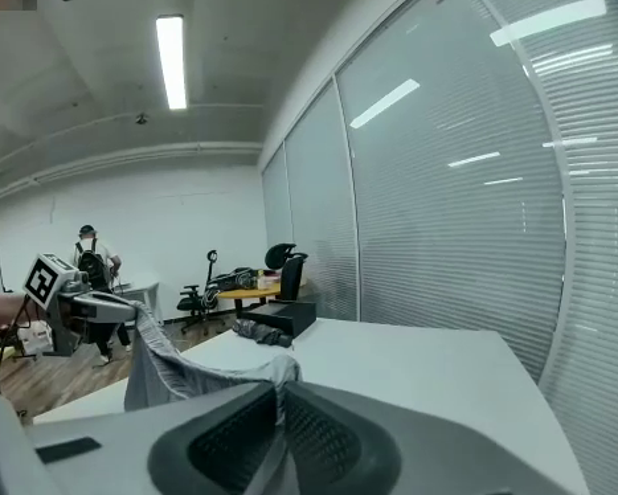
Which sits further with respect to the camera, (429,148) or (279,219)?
(279,219)

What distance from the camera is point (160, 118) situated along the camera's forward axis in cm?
240.6

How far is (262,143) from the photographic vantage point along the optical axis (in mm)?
2861

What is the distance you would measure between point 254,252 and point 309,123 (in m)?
2.026

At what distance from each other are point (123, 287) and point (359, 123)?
3.286 metres

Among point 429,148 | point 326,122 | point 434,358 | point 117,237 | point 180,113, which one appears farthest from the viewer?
point 180,113

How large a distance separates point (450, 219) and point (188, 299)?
2879 millimetres

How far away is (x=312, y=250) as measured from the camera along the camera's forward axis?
6.118 feet

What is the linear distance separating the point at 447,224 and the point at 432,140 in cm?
37.9

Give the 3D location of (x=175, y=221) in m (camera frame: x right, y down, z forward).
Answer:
(-2.019, -0.455, 2.687)

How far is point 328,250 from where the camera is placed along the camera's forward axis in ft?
5.368

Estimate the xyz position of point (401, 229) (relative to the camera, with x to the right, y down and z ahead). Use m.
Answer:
(0.482, -0.101, 1.022)

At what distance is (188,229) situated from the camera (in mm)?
2760

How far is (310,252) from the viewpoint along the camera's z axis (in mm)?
1909

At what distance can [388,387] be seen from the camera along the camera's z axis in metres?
0.364

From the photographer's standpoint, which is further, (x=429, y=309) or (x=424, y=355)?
(x=429, y=309)

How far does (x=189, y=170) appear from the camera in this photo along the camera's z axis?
2.810 metres
